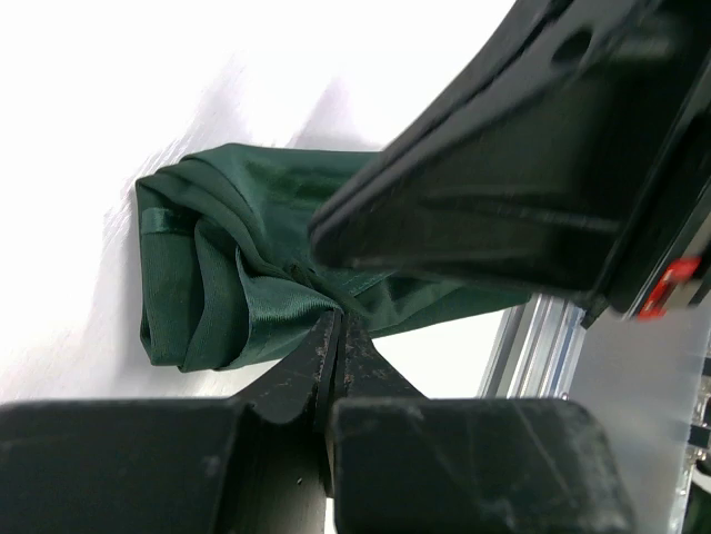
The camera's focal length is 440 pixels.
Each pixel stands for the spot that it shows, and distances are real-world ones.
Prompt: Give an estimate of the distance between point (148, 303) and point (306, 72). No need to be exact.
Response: 12 centimeters

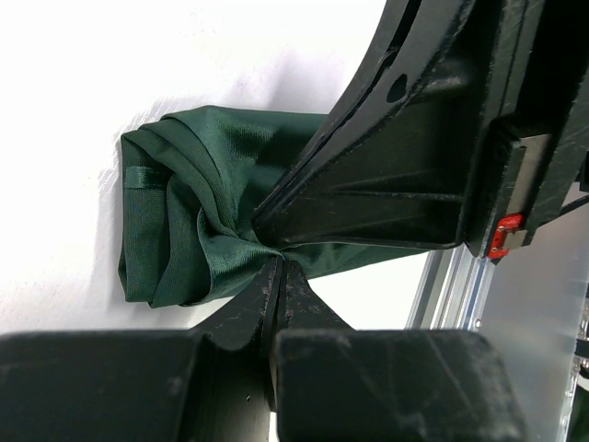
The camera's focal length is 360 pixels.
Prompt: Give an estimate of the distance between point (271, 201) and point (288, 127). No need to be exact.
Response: 5 centimeters

